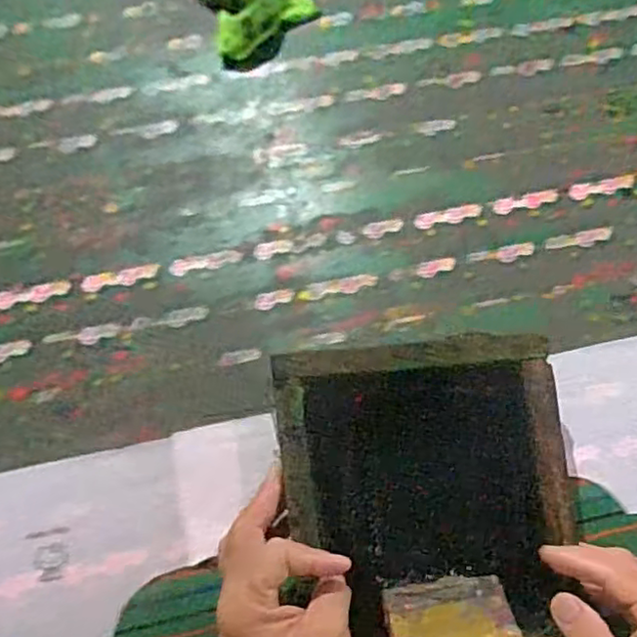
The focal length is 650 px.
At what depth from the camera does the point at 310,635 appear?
38.5cm

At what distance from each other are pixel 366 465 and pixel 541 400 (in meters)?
0.142

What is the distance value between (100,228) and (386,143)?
0.918 feet

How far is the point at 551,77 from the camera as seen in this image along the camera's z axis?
69.7 centimetres

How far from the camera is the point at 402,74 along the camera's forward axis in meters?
0.726

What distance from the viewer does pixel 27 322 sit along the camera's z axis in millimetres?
647

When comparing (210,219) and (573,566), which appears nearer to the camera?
(573,566)

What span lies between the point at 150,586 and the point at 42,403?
19.0 cm

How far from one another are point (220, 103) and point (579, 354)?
1.437 ft

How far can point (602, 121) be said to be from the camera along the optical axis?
0.660 meters

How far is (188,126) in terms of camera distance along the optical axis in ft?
2.393

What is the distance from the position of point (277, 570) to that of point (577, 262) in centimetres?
39.4

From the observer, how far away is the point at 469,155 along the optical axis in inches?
26.10

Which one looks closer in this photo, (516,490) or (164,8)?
(516,490)

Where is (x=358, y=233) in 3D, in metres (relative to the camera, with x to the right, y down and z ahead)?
(0.042, -0.075, 0.644)

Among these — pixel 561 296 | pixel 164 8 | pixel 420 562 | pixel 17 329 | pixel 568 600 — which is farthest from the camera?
pixel 164 8

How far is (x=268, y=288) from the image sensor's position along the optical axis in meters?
0.629

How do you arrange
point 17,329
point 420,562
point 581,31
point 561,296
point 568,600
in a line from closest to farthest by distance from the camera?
point 568,600 < point 420,562 < point 561,296 < point 17,329 < point 581,31

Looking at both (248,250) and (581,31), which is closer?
(248,250)

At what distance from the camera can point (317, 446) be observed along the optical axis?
47.2cm

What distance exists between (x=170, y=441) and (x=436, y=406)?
0.227 meters

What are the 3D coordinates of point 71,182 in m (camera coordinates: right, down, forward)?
(-0.224, -0.120, 0.714)

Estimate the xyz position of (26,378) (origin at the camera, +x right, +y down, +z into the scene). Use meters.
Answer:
(-0.245, 0.059, 0.626)
